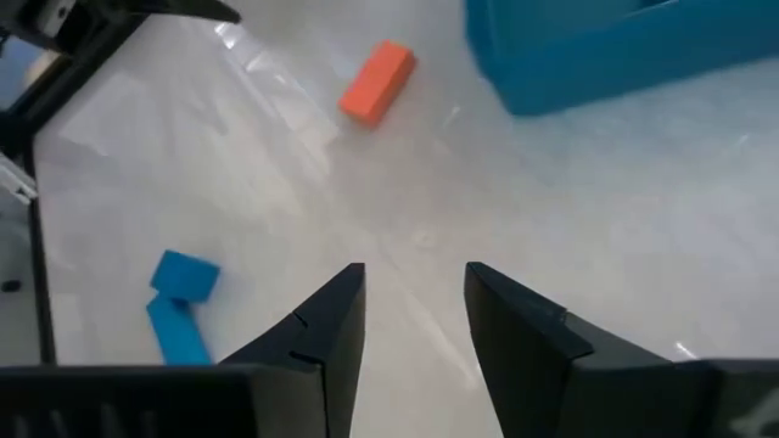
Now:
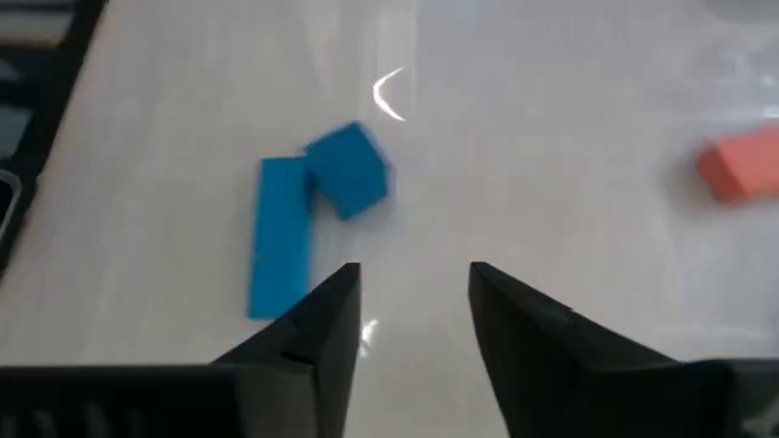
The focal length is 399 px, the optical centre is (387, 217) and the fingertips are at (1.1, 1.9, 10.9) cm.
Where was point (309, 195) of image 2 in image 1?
[181, 307]
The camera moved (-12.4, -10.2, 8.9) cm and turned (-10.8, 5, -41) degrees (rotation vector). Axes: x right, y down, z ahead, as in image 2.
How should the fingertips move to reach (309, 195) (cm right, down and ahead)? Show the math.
Same point in image 1: (181, 307)
Lens distortion: small
With the camera's turn undone = (181, 307) rotated by (10.8, -5, 41) degrees = (152, 61)
Disparity in x = 152 − 309 = -157 px
Pixels from centre = 152 − 387 = -235 px
Depth = (focal length × move right − pixels from centre × move ahead) / disparity = (399 × (-12.4) − (-235) × 8.9) / (-157) = (-4947.6 − (-2091.5)) / (-157) = -2856.1 / (-157) = 18.2 cm
Right of the camera = (x − centre x) × depth / focal length = (309 − 387) × 18.2 / 399 = -3.6 cm
Down from the camera = (y − centre y) × depth / focal length = (195 − 217) × 18.2 / 399 = -1.0 cm
Offset = (right, down, depth) − fingertips = (-3.6, -1.0, 18.2) − (1.1, 1.9, 10.9) = (-4.7, -2.9, 7.3) cm
Is that point where the fingertips would close? no
